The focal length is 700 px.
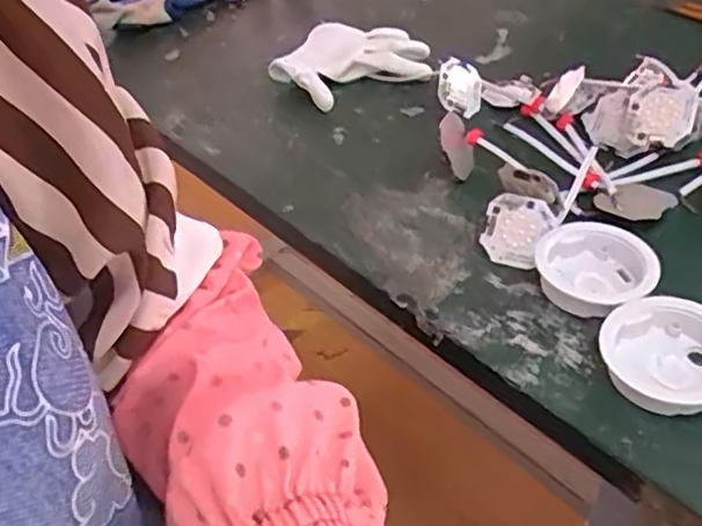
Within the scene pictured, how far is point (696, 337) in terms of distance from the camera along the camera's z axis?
40.3 cm

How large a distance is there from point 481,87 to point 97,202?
44.1 cm

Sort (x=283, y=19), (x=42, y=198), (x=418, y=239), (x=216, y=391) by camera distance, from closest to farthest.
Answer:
1. (x=42, y=198)
2. (x=216, y=391)
3. (x=418, y=239)
4. (x=283, y=19)

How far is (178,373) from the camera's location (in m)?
0.287

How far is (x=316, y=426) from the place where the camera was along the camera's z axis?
0.248 meters

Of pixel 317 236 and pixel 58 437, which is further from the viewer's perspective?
pixel 317 236

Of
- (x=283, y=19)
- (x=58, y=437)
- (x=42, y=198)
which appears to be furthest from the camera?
(x=283, y=19)

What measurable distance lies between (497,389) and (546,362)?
33 mm

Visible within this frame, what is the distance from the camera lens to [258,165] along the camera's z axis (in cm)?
59.2

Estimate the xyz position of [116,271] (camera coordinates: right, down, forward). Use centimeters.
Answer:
(-9.4, 0.3, 28.2)

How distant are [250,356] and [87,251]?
3.19 inches

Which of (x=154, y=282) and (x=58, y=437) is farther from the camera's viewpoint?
(x=154, y=282)

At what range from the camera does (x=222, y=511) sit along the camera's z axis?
0.745ft

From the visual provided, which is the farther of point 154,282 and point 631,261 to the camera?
point 631,261

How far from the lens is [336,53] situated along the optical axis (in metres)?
0.665

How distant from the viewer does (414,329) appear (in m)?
0.459

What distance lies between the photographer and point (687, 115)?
1.704 ft

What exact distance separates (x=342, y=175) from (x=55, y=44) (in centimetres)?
35.5

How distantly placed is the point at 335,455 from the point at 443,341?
8.00 inches

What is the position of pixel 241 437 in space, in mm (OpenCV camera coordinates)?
(-37, 58, 236)

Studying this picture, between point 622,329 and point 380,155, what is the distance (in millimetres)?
255

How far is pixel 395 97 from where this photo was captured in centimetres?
64.9

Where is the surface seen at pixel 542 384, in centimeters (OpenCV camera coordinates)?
(10.9, 6.9, 40.1)
